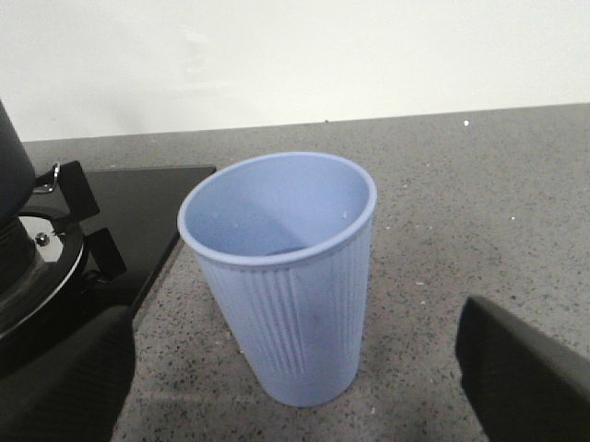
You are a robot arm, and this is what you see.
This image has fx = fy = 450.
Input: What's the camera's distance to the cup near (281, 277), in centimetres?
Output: about 16.0 centimetres
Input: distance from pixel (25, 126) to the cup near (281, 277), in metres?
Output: about 0.535 metres
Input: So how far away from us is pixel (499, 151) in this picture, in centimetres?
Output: about 41.1 centimetres
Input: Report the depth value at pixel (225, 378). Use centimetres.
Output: about 24.5 centimetres
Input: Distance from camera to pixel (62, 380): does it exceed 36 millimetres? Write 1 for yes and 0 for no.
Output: 1
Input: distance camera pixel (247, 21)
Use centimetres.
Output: about 46.3 centimetres
